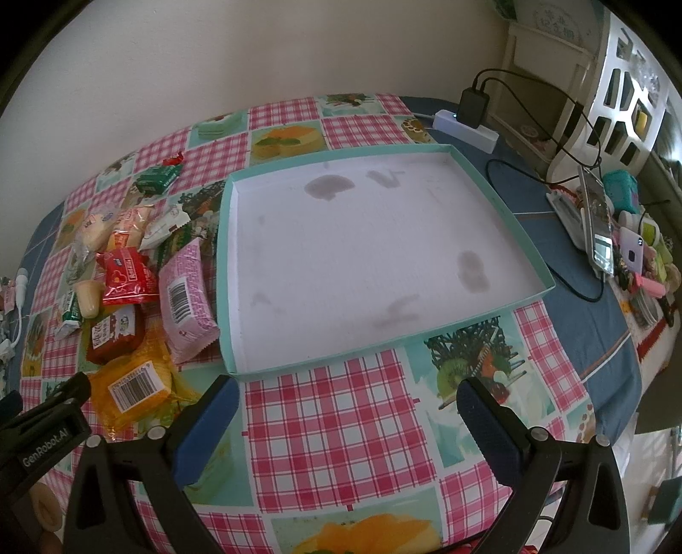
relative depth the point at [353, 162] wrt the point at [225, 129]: -6 cm
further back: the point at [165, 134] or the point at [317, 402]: the point at [165, 134]
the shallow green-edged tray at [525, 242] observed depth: 22 cm
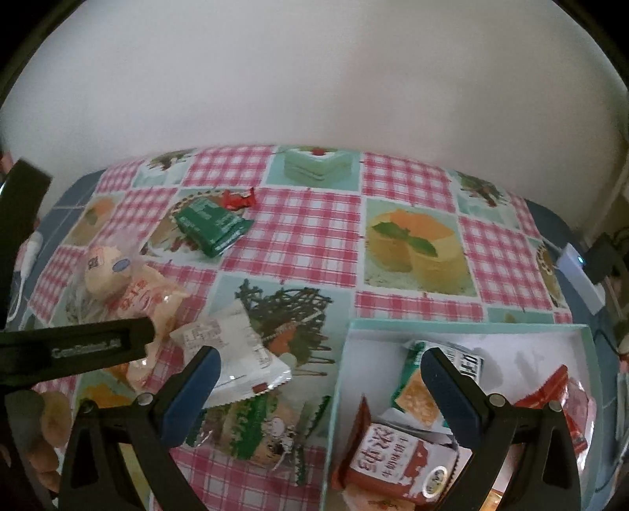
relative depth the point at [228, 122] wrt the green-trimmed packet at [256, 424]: 20 cm
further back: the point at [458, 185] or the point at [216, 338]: the point at [458, 185]
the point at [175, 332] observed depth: 15 cm
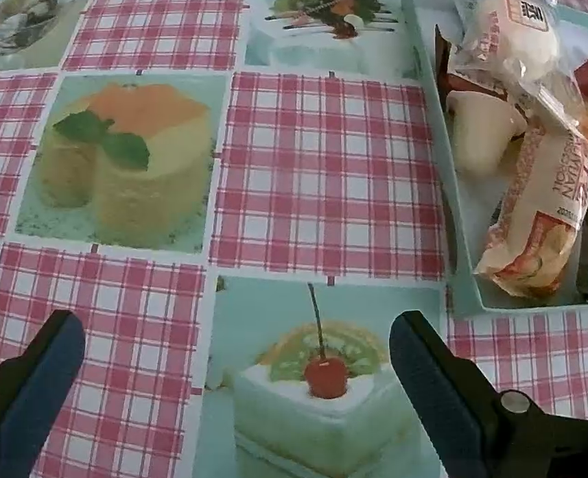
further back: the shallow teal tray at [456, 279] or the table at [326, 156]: the table
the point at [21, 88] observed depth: 24 cm
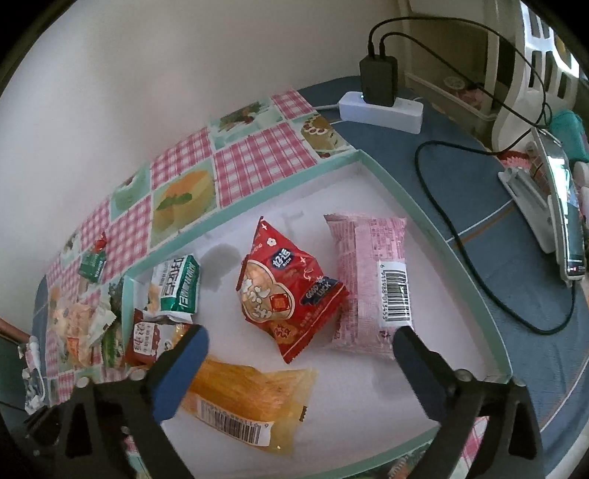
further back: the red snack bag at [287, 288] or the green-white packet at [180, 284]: the green-white packet
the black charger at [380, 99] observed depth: 24 cm
